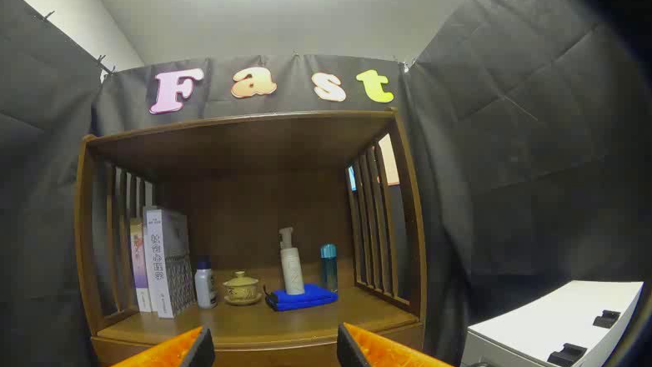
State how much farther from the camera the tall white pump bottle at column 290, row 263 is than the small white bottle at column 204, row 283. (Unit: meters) 0.102 meters
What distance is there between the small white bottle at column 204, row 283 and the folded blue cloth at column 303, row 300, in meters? 0.217 meters
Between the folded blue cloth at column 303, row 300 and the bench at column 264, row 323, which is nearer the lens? the bench
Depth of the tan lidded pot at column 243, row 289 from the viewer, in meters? 0.528 meters
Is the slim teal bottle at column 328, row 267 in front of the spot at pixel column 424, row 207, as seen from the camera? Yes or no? yes
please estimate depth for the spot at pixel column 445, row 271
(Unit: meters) 1.177 meters
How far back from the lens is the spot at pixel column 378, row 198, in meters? 0.550 meters
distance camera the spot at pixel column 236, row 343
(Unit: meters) 0.322 meters
